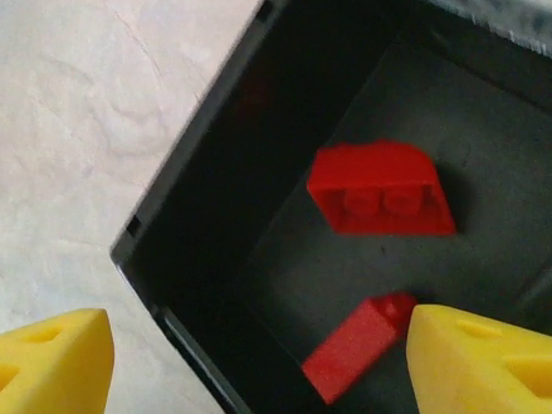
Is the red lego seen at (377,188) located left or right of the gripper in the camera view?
Right.
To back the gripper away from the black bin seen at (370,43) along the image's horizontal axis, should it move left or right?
Left.
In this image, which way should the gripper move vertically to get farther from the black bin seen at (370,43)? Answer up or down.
Down.
